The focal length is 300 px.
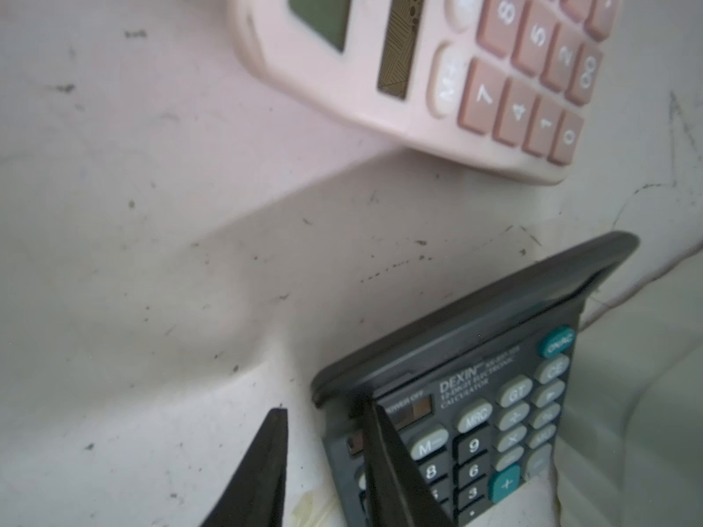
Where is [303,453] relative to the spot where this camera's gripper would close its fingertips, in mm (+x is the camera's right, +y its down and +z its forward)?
(-12, 27, 29)

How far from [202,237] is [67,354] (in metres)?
0.051

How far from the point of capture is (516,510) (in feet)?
0.678

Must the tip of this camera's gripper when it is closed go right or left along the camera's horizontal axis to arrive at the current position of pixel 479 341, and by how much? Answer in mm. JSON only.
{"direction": "right", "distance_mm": 52}

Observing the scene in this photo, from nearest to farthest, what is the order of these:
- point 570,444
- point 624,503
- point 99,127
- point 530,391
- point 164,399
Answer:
point 99,127
point 164,399
point 530,391
point 624,503
point 570,444

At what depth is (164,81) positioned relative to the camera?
0.245ft

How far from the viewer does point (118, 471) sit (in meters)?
0.095

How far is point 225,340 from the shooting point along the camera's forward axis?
9.9cm

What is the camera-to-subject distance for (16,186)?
6.7 centimetres

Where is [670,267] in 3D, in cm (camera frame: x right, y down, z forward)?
(19.7, 0.2, 20.4)

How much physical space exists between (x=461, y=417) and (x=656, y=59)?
0.593 feet

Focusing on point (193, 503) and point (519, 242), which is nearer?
point (193, 503)

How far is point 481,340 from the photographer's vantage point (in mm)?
106

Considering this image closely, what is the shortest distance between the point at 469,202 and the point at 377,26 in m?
0.077

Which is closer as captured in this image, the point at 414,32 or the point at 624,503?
the point at 414,32

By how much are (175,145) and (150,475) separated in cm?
10.6

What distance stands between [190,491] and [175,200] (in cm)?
10.1

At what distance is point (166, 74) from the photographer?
7.5 cm

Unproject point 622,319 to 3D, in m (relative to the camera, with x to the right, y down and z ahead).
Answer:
(0.143, 0.028, 0.172)

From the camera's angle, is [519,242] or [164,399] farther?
[519,242]

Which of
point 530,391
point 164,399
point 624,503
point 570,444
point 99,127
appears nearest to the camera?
point 99,127

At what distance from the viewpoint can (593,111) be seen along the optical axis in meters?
0.144

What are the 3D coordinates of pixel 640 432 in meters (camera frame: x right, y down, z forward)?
(0.119, 0.066, 0.136)

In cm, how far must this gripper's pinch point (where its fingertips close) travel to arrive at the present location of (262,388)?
2.9

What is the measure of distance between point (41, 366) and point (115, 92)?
7.6 centimetres

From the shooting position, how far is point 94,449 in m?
0.090

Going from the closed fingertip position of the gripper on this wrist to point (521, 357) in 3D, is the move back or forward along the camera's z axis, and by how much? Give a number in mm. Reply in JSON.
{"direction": "forward", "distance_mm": 25}
